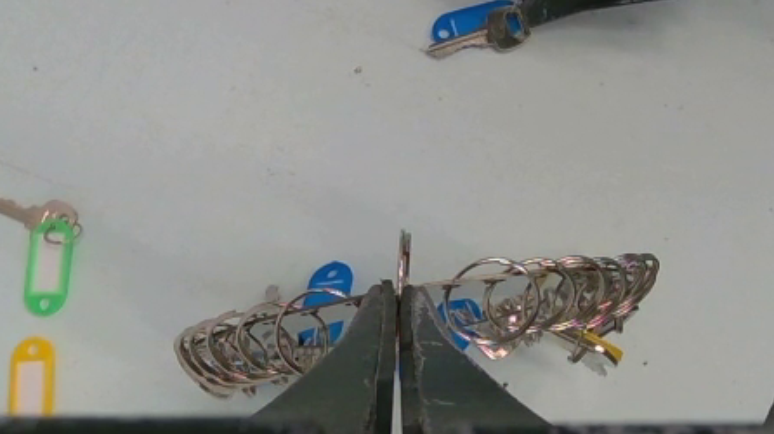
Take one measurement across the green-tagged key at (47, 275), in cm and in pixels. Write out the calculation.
True size ≈ 4.9 cm
Edges: (42, 315), (55, 219)
Size in pixels = sqrt((55 - 42)^2 + (315 - 219)^2) = 97 px
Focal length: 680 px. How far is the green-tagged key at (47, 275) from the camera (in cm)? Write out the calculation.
Distance = focal length * true size / size in pixels = 680 * 4.9 / 97 = 34.4 cm
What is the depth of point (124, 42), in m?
0.376
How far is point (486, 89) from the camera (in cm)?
35.0
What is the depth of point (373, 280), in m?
0.327
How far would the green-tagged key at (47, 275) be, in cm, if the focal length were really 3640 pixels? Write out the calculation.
Distance = focal length * true size / size in pixels = 3640 * 4.9 / 97 = 183.9 cm
